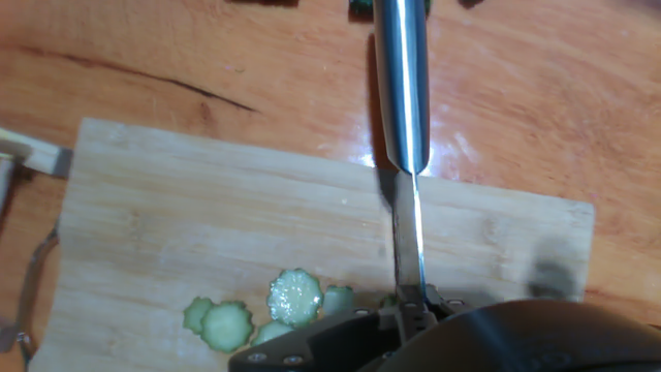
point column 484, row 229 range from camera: 286 millimeters
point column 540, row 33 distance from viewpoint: 311 millimeters
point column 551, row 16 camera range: 312 millimeters
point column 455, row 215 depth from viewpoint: 288 millimeters
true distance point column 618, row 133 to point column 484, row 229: 110 millimeters
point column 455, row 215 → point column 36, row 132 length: 297 millimeters
